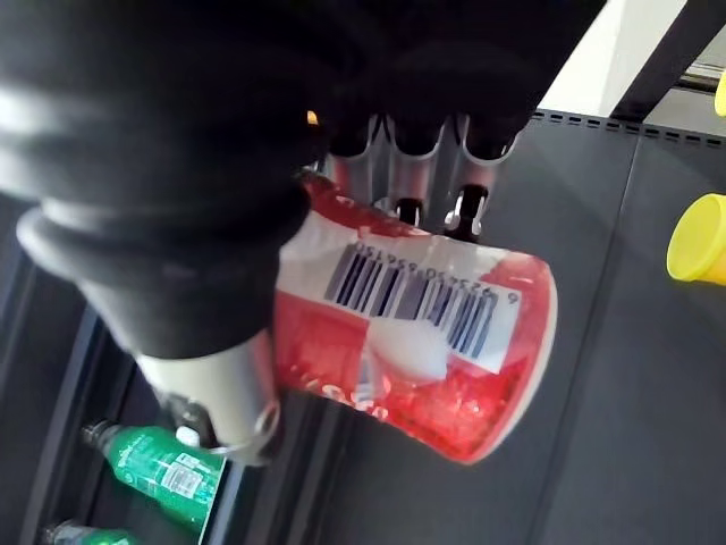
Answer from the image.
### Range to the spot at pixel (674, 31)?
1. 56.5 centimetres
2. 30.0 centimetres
2

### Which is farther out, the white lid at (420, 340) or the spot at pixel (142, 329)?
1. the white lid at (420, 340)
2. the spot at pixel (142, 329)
1

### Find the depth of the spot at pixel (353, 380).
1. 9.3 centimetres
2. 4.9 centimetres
1

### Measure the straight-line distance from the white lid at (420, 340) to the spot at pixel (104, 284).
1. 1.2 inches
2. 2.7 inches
2

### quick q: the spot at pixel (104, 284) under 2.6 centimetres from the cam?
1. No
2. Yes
1

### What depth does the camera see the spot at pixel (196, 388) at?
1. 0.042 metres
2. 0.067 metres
2

